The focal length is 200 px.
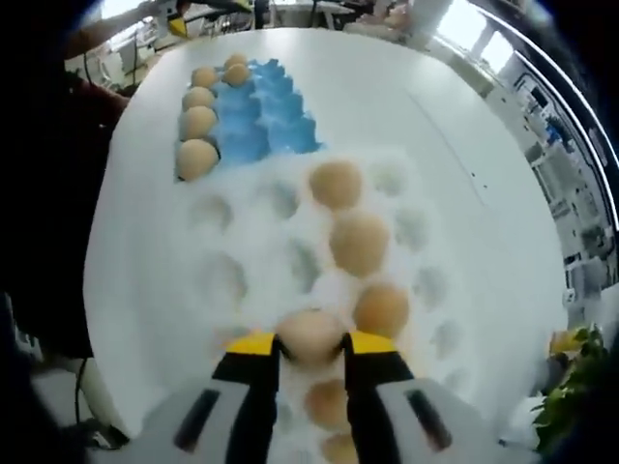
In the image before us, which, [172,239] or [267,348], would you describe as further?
[172,239]

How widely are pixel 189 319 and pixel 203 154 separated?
136mm

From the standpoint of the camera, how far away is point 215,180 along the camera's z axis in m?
0.147

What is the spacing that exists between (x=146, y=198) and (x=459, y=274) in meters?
0.353

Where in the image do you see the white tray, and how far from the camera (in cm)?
(221, 280), 12.7 cm

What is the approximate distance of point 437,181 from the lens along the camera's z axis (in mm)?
219

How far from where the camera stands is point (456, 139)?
10.56 inches

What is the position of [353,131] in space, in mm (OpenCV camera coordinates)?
(51, -130, 222)

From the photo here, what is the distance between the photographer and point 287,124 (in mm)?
185

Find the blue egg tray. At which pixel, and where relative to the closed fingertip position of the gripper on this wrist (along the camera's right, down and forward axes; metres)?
[265, 121], offset (-0.056, -0.168, 0.042)

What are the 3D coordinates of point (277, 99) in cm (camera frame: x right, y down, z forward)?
(-4.1, -16.3, 19.6)

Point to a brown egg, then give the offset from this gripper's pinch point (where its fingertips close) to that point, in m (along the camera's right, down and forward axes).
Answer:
(309,329), offset (-0.012, -0.006, -0.025)

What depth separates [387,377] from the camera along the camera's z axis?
0.060m

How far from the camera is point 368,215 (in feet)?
0.474

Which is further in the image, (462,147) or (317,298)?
(462,147)

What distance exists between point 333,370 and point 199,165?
0.599 feet

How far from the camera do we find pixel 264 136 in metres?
0.169

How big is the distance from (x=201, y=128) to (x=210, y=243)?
11.1 cm

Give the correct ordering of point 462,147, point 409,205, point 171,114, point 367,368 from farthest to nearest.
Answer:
point 462,147 > point 171,114 > point 409,205 > point 367,368

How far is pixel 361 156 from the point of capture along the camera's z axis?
0.586 ft
